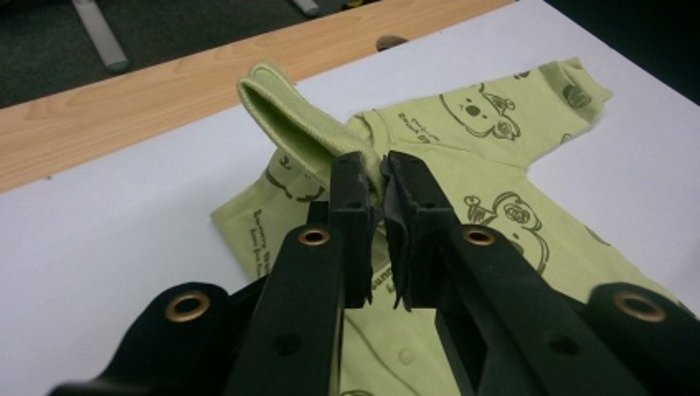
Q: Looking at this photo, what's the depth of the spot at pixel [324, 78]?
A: ~338 millimetres
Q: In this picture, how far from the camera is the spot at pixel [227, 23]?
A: ~1395 millimetres
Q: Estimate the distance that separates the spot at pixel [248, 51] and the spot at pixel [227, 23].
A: ~1213 millimetres
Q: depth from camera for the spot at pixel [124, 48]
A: ~1233 millimetres
